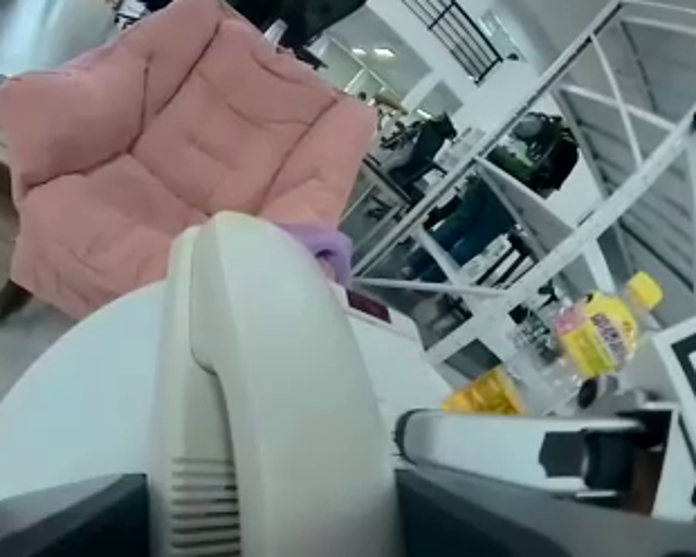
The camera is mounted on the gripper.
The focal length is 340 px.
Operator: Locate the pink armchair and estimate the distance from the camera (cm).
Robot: x=182, y=142, 74.4 centimeters
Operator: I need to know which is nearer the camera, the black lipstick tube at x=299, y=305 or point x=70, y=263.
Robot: Not in the image
